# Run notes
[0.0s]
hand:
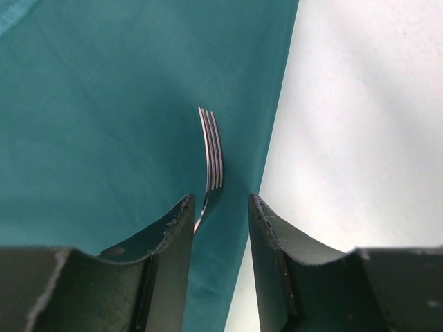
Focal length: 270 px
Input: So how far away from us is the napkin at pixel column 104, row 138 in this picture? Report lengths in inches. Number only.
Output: 7.0
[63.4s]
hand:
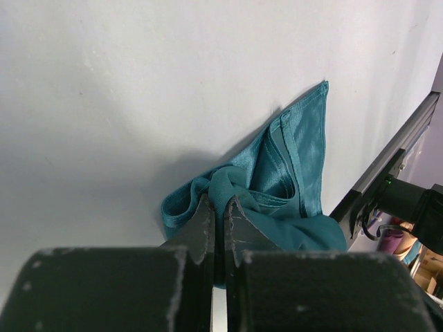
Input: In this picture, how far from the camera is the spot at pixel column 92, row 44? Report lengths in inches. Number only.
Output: 3.7
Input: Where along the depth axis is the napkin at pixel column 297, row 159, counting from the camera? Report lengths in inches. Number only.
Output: 8.1
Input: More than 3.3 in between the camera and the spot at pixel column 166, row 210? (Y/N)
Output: Y
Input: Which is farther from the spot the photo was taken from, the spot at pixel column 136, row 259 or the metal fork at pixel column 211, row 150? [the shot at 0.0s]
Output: metal fork at pixel column 211, row 150
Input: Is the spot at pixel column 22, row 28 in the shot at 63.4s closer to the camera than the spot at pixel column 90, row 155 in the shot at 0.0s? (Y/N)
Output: Y
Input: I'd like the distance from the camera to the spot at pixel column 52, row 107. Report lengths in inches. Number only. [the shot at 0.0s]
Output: 7.1
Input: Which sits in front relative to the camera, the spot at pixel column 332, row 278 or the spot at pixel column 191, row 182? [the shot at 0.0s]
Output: spot at pixel column 332, row 278
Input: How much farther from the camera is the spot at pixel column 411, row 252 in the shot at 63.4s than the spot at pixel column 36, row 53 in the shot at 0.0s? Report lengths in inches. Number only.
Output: 20.9
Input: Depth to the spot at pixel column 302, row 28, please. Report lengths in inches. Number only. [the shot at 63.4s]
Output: 6.8
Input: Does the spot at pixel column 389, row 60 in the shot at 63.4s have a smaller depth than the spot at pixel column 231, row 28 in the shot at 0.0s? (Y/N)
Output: N
